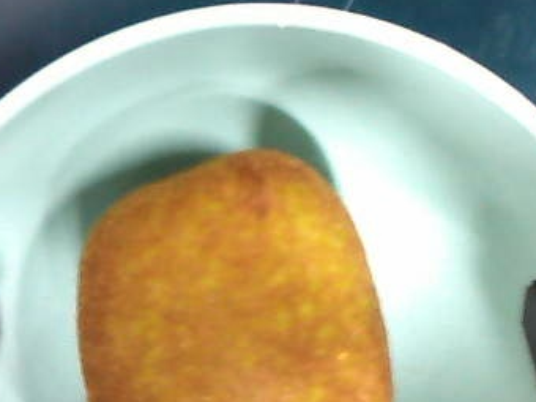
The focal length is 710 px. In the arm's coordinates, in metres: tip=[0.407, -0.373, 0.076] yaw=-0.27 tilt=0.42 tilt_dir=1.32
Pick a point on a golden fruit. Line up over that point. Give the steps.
Golden fruit: at (234, 330)
Where the gripper would land: (270, 305)
Offset right in the picture ≈ -0.006 m
Offset up in the picture ≈ -0.004 m
Picture right, in the arm's axes = (cos(yaw), sin(yaw)) = (cos(-0.27), sin(-0.27)) = (0.964, -0.267)
Picture up, in the arm's axes = (-sin(yaw), cos(yaw)) = (0.267, 0.964)
Move = offset right * picture right + offset up * picture up = -0.006 * (0.964, -0.267) + (-0.004) * (0.267, 0.964) = (-0.007, -0.002) m
New position = tip + move = (0.407, -0.373) + (-0.007, -0.002) = (0.400, -0.375) m
Distance to move = sqrt((-0.007)^2 + (-0.002)^2) = 0.007 m
Lined up before the move (within 0.02 m)? 0.007 < 0.02, so yes
